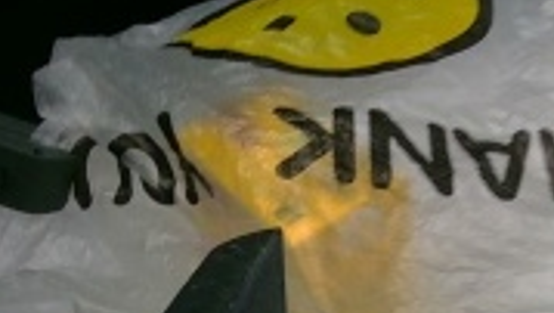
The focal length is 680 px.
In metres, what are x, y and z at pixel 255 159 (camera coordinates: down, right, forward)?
(0.001, -0.005, 0.196)

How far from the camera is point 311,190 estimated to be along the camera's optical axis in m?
0.185

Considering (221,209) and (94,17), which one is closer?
(221,209)

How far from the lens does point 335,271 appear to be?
184 millimetres

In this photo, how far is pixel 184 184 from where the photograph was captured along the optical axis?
8.36 inches

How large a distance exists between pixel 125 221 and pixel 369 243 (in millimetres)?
84

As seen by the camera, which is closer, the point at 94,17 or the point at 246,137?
the point at 246,137

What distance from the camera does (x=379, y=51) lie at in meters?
0.229

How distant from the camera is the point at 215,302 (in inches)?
3.21

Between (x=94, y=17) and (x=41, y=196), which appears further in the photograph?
(x=94, y=17)

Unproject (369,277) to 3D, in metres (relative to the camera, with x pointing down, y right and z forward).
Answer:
(0.035, 0.027, 0.191)

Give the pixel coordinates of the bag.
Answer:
(490, 159)

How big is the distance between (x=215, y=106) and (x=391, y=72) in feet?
0.189

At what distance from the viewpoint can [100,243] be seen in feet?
0.756

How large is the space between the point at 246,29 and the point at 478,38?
0.271 ft

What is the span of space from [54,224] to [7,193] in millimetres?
17

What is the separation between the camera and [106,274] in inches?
9.07

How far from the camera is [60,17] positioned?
961mm
